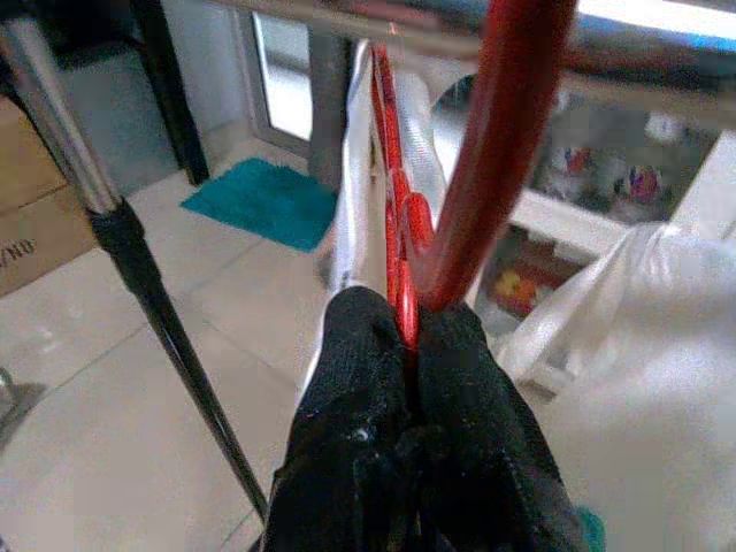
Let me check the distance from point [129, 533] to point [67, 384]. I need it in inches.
15.0 in
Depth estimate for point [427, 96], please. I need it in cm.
14.7 cm
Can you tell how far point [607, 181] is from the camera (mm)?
734 mm
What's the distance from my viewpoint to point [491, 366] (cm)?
7.0 cm
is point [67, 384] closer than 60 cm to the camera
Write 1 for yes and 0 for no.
0
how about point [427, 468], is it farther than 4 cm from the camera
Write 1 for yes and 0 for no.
1
